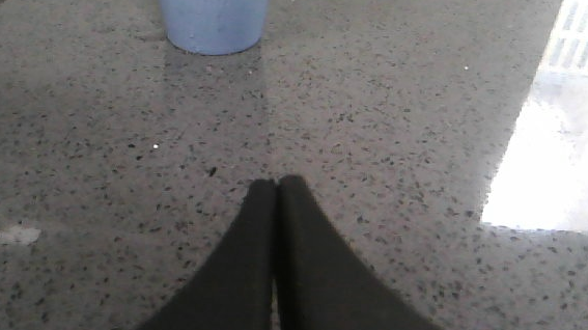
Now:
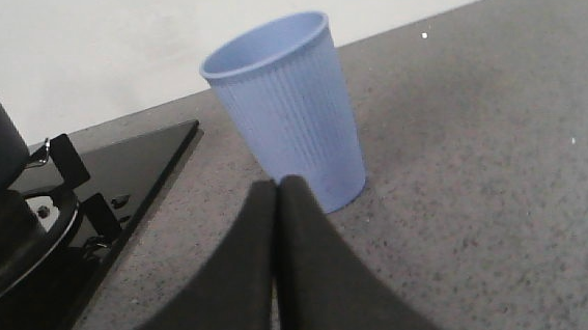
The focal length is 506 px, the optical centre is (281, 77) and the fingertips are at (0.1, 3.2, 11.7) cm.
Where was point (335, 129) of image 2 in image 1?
out of view
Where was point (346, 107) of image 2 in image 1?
out of view
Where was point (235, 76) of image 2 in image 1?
out of view
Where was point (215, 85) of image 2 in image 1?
out of view
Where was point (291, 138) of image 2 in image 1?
out of view
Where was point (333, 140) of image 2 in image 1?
out of view
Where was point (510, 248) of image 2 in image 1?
[383, 132]
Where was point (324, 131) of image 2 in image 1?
out of view
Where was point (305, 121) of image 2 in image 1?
out of view
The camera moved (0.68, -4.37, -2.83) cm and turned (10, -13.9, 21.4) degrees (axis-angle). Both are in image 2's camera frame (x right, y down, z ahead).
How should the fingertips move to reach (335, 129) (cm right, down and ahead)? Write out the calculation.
Same point in image 1: out of view, so can't triangulate
Depth by eye ≈ 28.5 cm
Right of the camera = (x - centre x) * depth / focal length = (335 - 281) * 28.5 / 506 = 3.0 cm
Down from the camera = (y - centre y) * depth / focal length = (129 - 77) * 28.5 / 506 = 2.9 cm
From the fingertips = (right, down, depth) - fingertips = (3.0, 2.9, 28.5) - (0.1, 3.2, 11.7) = (2.9, -0.3, 16.8) cm
Between the fingers? no
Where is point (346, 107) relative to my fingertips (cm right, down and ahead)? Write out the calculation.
Same point in image 1: out of view, so can't triangulate
Depth by eye ≈ 29.3 cm
Right of the camera = (x - centre x) * depth / focal length = (346 - 281) * 29.3 / 506 = 3.8 cm
Down from the camera = (y - centre y) * depth / focal length = (107 - 77) * 29.3 / 506 = 1.7 cm
From the fingertips = (right, down, depth) - fingertips = (3.8, 1.7, 29.3) - (0.1, 3.2, 11.7) = (3.7, -1.5, 17.6) cm
Between the fingers? no
